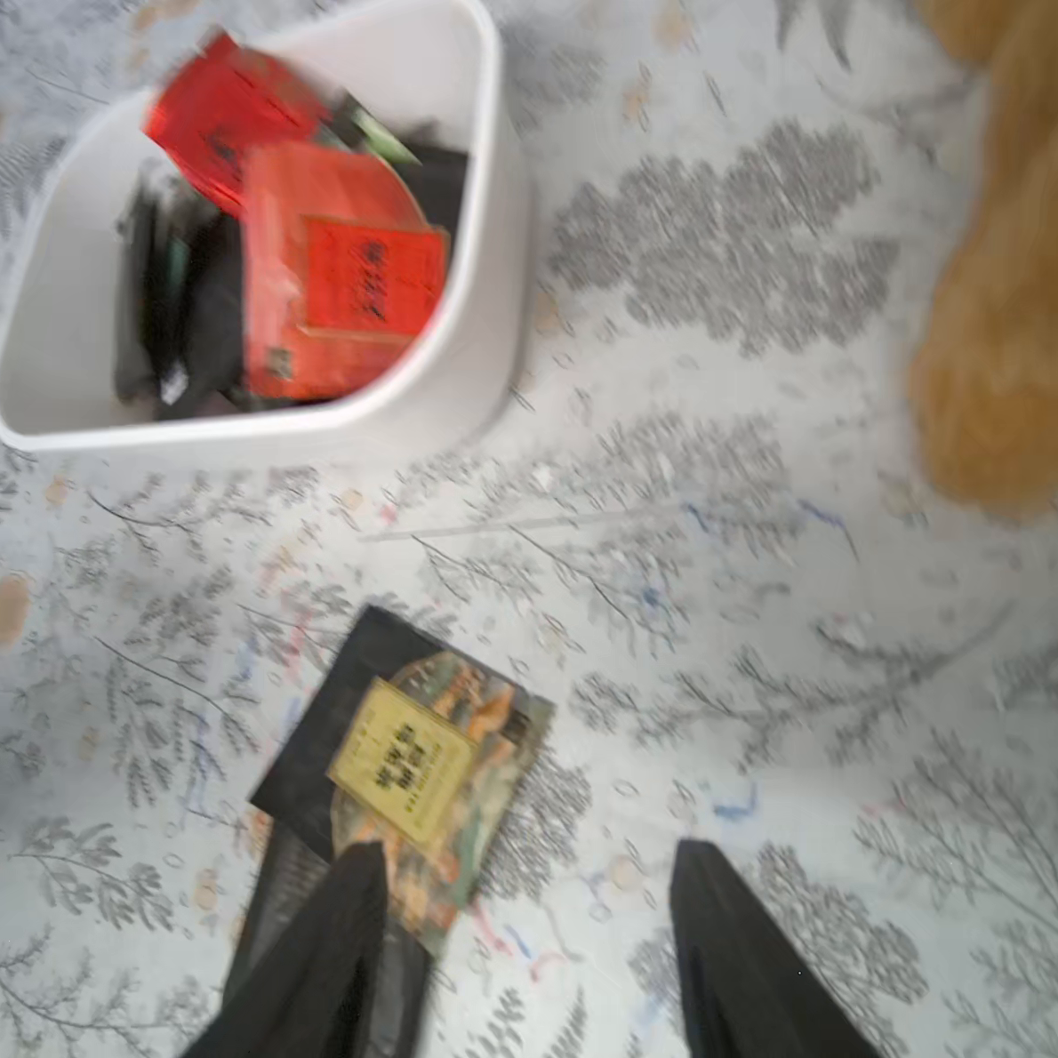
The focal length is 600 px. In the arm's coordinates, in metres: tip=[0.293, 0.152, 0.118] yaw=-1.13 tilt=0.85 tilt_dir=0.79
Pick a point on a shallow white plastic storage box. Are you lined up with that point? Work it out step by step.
Shallow white plastic storage box: pixel (408, 53)
Going straight down, the gripper lands at: (650, 814)
Offset right in the image ≈ -0.066 m
Offset up in the image ≈ 0.253 m
Image right, in the arm's axes = (cos(yaw), sin(yaw)) = (cos(-1.13), sin(-1.13)) = (0.427, -0.904)
Image up, in the arm's axes = (-sin(yaw), cos(yaw)) = (0.904, 0.427)
Move = offset right × image right + offset up × image up = -0.066 × (0.427, -0.904) + 0.253 × (0.904, 0.427) = (0.201, 0.168) m
New position = tip + move = (0.293, 0.152) + (0.201, 0.168) = (0.494, 0.320) m
Distance to move = √(0.201² + 0.168²) = 0.262 m
Lined up (within 0.02 m)? 0.262 ≥ 0.02, so no
